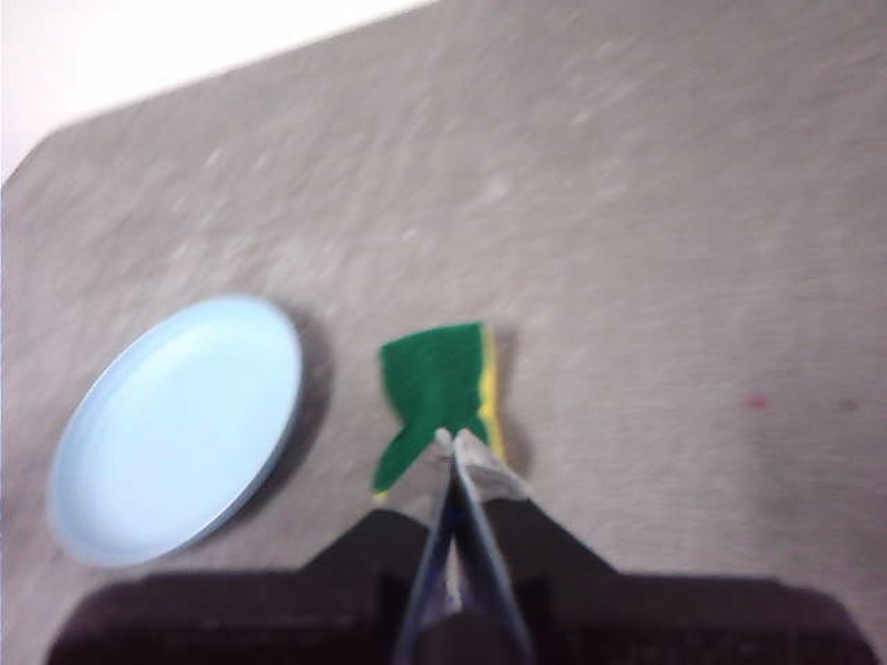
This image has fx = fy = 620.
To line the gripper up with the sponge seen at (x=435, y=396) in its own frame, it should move 0.010 m to the left and 0.085 m down.
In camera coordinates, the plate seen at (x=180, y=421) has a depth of 0.449 m.
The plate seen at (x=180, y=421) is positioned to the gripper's left.
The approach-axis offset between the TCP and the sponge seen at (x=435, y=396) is 0.190 m.
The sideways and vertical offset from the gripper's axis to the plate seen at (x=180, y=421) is 0.195 m to the left and 0.151 m down.
